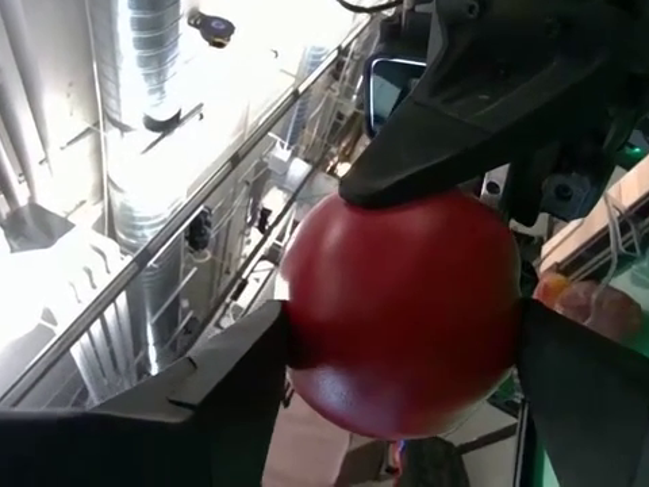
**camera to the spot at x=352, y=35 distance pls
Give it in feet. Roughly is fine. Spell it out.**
Seventeen feet

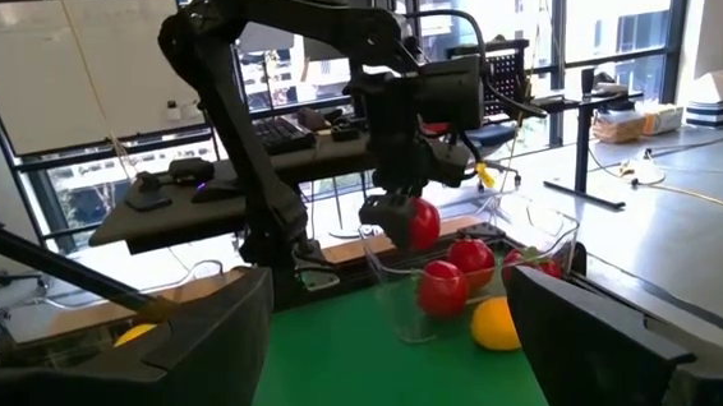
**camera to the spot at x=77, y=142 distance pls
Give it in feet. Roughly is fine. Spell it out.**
Nine feet

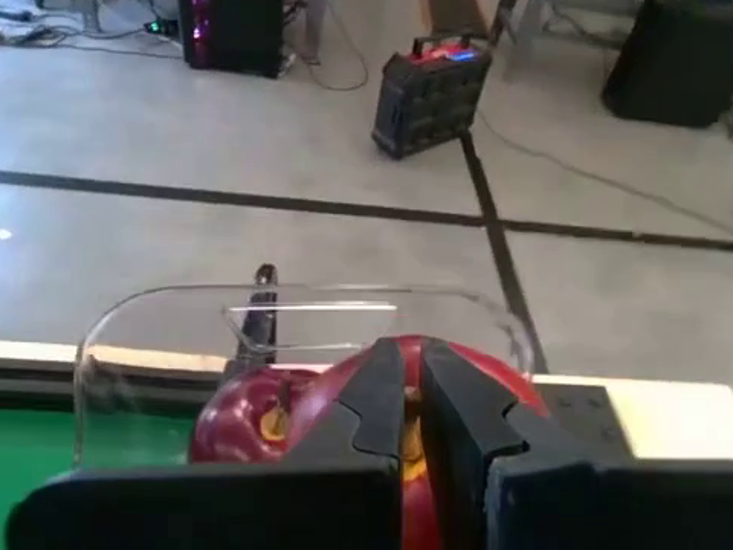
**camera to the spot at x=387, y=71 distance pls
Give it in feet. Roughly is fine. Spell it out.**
Six feet

